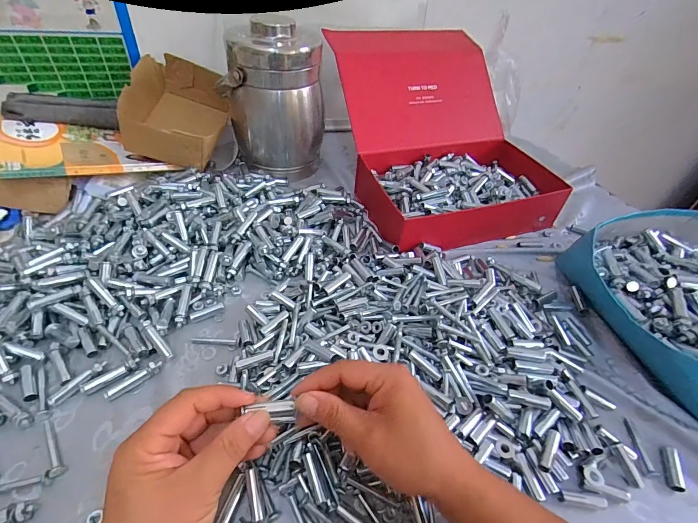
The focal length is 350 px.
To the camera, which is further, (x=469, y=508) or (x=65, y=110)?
(x=65, y=110)

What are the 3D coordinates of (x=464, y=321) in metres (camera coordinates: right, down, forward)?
(0.130, 0.068, 0.400)

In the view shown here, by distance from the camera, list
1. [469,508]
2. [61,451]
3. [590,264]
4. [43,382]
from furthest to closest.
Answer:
1. [590,264]
2. [43,382]
3. [61,451]
4. [469,508]

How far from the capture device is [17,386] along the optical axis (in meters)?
0.35

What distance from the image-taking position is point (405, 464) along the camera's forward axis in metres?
0.24

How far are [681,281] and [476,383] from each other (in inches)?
11.26

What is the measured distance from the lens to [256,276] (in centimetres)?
48.2

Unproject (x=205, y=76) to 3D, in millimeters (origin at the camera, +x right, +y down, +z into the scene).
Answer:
(-272, -349, 668)

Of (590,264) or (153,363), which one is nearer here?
(153,363)

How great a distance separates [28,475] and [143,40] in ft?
2.18

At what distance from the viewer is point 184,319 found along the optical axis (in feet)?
1.37

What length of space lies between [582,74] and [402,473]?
4.021ft

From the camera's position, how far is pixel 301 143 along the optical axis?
0.63 m

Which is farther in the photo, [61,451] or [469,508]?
[61,451]

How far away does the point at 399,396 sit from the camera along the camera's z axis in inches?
10.12

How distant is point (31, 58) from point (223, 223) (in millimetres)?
450

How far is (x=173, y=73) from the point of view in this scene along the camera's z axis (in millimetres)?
658

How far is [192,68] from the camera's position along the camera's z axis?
65.7 cm

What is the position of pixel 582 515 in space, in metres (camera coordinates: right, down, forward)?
(0.205, 0.223, 0.311)

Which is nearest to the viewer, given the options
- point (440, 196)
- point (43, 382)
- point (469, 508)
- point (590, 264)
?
point (469, 508)

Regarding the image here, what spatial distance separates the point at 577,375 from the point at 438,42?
2.106 feet

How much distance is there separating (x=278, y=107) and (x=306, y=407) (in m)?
0.49

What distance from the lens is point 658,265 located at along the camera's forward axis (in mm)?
444
